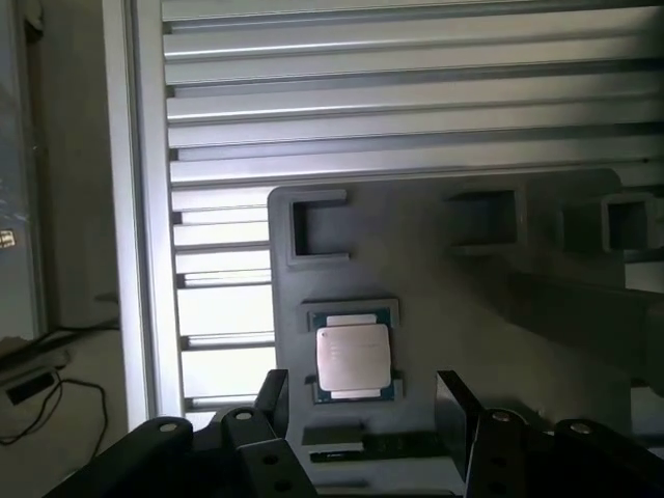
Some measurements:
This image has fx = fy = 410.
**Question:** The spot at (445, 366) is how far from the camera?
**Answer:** 9.8 in

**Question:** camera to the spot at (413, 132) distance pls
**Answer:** 9.9 in

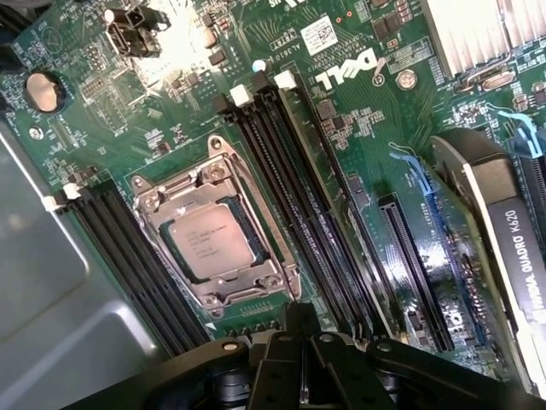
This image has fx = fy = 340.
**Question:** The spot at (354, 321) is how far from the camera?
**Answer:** 7.4 in

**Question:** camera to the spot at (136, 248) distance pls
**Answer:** 8.3 in

